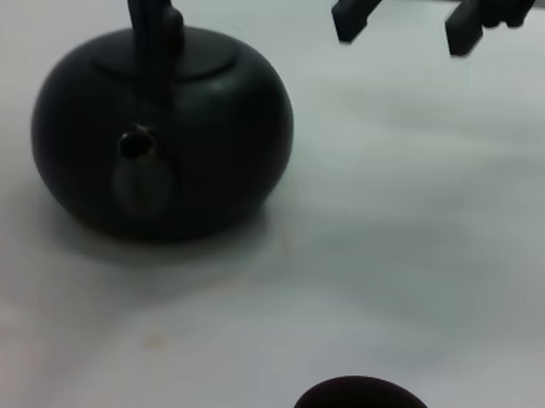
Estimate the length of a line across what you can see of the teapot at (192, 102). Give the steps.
Actual size ≈ 11.6 cm
Endpoints: (74, 49), (292, 147)
Size in the image = √((292 − 74)² + (147 − 49)²) = 239 px
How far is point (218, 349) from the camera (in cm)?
37.5
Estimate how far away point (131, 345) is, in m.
0.376
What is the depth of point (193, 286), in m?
0.413
